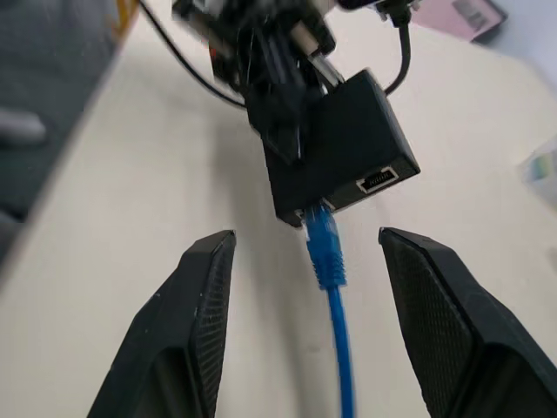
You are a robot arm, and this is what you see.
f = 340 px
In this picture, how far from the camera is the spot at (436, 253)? 3.0 in
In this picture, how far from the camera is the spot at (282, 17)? 6.5 in
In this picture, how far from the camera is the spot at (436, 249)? 3.0 in
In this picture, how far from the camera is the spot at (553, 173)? 15.3 in
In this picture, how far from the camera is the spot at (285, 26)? 6.6 in
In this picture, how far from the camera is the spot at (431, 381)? 2.8 in
